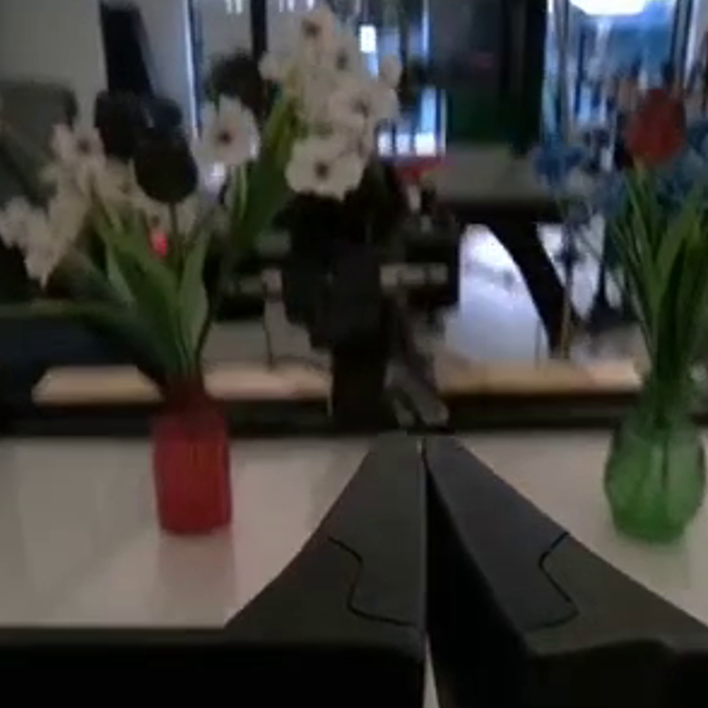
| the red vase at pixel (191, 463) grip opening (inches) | 2.3 |
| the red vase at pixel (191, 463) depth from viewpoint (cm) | 58.1 |
